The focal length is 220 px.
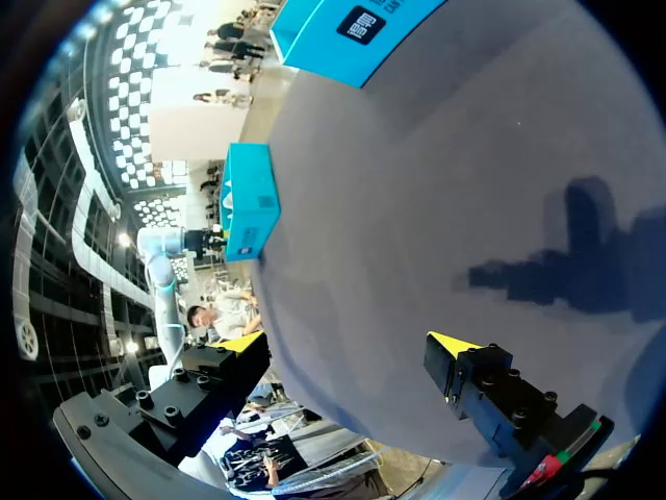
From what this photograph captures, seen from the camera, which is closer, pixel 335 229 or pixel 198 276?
pixel 335 229

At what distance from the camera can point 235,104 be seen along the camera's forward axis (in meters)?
3.819

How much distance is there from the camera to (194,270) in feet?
19.903

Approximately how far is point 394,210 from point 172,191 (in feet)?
25.419

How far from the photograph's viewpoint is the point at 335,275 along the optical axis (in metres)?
0.409

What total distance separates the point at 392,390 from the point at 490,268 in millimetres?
259

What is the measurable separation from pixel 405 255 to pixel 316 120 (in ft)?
1.154

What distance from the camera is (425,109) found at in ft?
0.703

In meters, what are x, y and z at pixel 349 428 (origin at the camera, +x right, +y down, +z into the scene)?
(0.004, 0.460, 0.451)

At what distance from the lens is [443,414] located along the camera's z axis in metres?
0.232

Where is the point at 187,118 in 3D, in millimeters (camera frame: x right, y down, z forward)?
(-3855, -3322, 3418)

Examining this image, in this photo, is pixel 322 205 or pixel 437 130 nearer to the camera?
pixel 437 130

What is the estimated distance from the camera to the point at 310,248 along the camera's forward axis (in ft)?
1.571

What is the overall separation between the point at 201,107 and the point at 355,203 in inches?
227.27

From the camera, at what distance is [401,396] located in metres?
0.299

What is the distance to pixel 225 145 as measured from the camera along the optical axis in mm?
4662

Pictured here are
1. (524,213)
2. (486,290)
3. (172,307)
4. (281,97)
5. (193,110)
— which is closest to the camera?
(524,213)

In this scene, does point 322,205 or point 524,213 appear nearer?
point 524,213

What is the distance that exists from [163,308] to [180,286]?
23.967 feet

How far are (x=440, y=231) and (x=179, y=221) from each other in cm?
783.5

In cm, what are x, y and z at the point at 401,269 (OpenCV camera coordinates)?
(7.1, 1.8, 28.4)

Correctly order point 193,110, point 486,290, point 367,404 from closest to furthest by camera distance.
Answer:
point 486,290 < point 367,404 < point 193,110

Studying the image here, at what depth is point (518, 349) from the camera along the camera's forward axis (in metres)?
0.159
